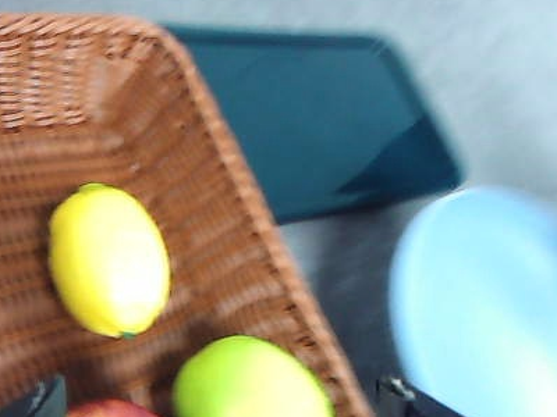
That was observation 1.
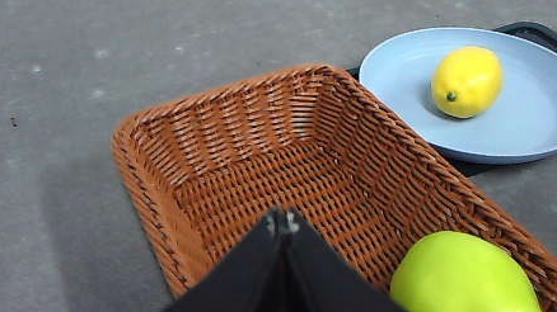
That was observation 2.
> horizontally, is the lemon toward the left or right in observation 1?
left
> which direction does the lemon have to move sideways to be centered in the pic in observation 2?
left
